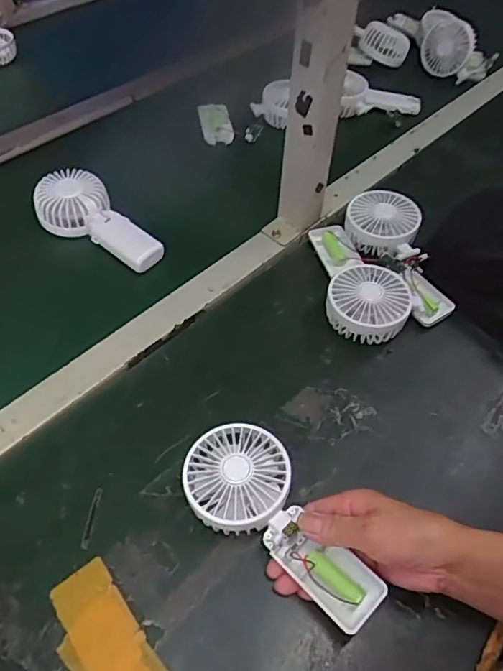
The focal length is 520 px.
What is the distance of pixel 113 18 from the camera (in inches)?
47.41

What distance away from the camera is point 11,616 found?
1.309 feet

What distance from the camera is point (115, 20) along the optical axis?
1216mm

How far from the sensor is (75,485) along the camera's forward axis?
462mm

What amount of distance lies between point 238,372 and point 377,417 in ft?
0.476

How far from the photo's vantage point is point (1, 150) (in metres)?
0.722

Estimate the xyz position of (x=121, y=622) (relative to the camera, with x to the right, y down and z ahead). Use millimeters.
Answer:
(-99, 218, 398)

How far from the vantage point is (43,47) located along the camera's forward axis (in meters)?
0.946

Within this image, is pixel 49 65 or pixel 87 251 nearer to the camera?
pixel 87 251

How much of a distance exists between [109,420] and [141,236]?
232mm

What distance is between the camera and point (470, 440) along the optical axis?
19.46 inches

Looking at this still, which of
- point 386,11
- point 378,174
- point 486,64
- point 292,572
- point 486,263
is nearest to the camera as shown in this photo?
point 292,572

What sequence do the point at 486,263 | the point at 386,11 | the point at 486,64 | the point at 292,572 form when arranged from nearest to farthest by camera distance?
1. the point at 292,572
2. the point at 486,263
3. the point at 486,64
4. the point at 386,11

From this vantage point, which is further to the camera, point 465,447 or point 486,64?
point 486,64

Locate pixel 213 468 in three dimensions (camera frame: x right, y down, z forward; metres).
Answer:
(-0.032, 0.109, 0.431)

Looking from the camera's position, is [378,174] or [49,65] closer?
[378,174]

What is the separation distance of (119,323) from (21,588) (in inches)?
10.65

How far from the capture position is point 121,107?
0.824m

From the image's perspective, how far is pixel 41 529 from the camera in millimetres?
440

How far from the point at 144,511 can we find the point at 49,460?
0.100m

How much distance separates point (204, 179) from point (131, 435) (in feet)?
1.633

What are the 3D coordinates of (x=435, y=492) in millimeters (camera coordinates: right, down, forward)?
(165, 141, 470)

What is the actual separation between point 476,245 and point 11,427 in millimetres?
517
